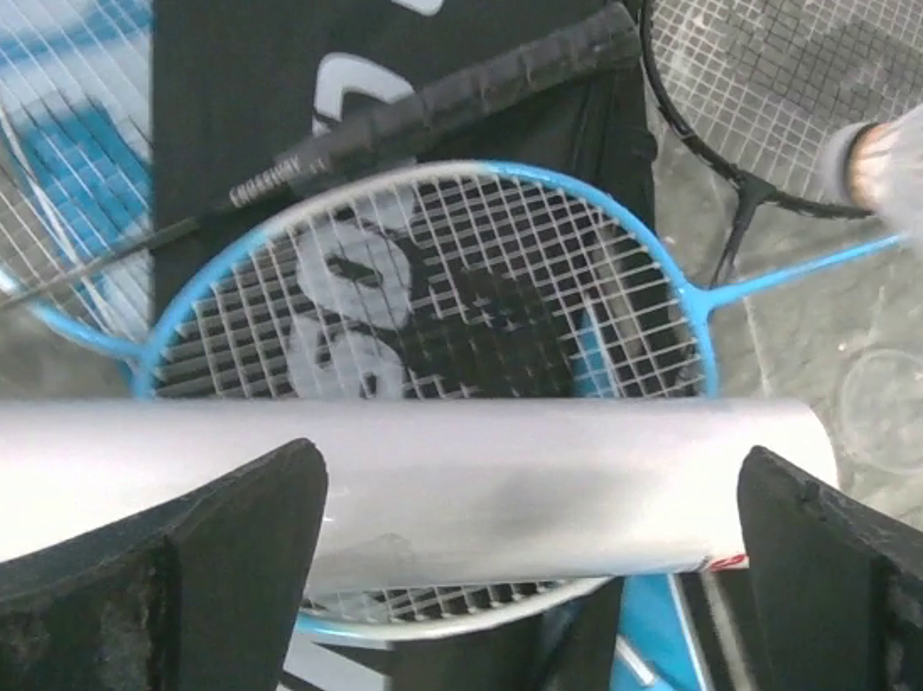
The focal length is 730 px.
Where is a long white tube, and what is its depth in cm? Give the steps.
Position in the image: (493, 491)
Endpoints: (340, 402), (341, 591)
Span in pixels = sqrt((341 - 340)**2 + (591 - 402)**2) = 189 px
Actual span ~ 5.9 cm
Distance = focal length * actual span / span in pixels = 730 * 5.9 / 189 = 22.8 cm
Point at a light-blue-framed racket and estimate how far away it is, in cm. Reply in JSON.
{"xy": [21, 39], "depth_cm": 32.3}
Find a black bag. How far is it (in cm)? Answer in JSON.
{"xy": [259, 17], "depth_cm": 33.8}
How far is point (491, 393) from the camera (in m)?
0.308
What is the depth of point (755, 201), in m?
0.376
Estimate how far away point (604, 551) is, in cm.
24.3
